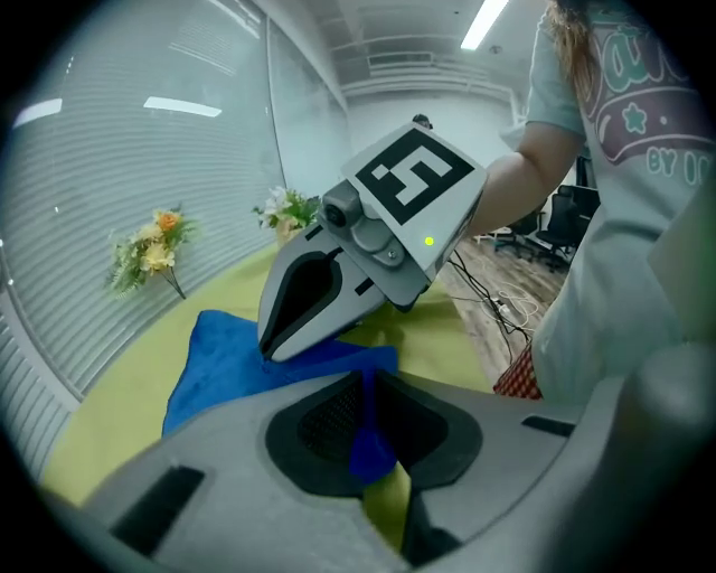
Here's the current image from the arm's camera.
Question: Can you estimate how far the blue towel seen at (x=223, y=358) is from the spot at pixel (x=269, y=293)?
a: 17.2 cm
b: 10.3 cm
c: 6.2 cm
Answer: b

Question: How much more distant than the blue towel seen at (x=223, y=358) is the spot at pixel (x=248, y=328)?
a: 1.0 cm
b: 7.7 cm
c: 3.9 cm
d: 2.0 cm
Answer: c

Question: Which has more distance from the camera: the spot at pixel (x=477, y=155) or the spot at pixel (x=290, y=341)?
a: the spot at pixel (x=290, y=341)
b: the spot at pixel (x=477, y=155)
Answer: b

Question: Let me know the depth of the spot at pixel (x=291, y=257).
a: 6.2 cm
b: 13.1 cm
c: 2.9 cm
Answer: b

